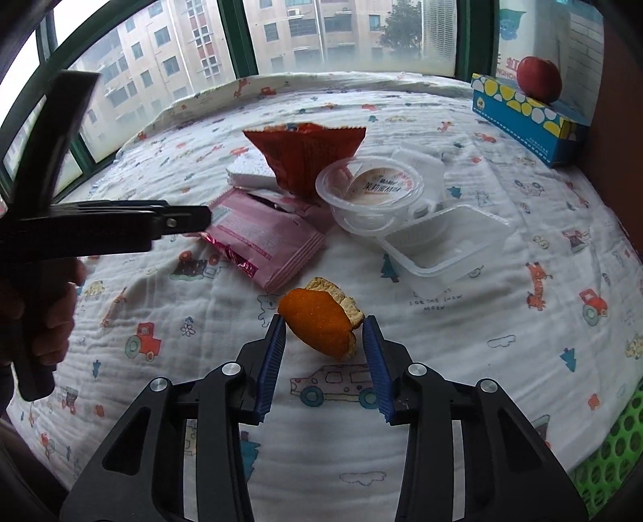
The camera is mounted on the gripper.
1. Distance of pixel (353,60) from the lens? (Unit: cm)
48.2
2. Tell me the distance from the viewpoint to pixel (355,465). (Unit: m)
0.093
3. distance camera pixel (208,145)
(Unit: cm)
36.4
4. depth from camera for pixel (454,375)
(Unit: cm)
11.6
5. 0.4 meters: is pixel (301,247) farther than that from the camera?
No.
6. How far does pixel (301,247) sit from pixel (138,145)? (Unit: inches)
25.2
